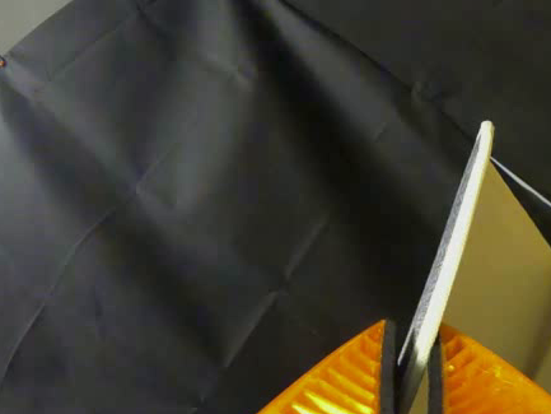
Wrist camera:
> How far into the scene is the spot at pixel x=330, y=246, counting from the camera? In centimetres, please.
82 cm
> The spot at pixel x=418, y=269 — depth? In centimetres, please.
81 cm
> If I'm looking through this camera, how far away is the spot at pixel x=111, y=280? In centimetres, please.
81 cm
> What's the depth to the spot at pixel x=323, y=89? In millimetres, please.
915 mm
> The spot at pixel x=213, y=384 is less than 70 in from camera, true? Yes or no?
yes
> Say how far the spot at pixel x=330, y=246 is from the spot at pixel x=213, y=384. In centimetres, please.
41 cm
